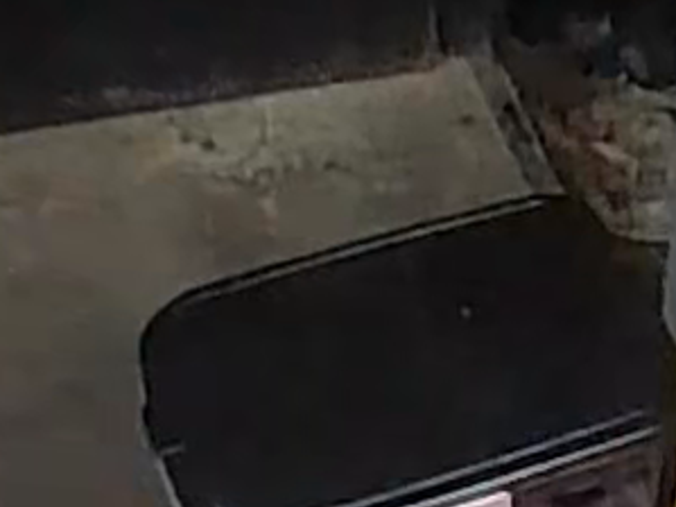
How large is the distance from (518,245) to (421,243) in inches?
1.64

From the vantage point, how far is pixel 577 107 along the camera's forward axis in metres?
2.51

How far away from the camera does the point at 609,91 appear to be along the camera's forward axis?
8.407 ft

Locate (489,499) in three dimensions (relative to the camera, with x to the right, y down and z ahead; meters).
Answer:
(0.055, 0.090, 0.589)

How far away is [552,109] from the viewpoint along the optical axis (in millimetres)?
2530

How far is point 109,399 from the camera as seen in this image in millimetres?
1922

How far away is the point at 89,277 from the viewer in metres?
2.05

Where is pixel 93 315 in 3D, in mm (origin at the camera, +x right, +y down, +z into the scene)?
(-290, 76, 2005)

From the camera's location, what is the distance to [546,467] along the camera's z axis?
59.1 cm

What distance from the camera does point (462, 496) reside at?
0.59 meters

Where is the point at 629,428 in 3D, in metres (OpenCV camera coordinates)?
(0.109, 0.066, 0.597)

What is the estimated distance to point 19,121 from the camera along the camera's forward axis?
2.26 metres

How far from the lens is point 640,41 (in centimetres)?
266.1
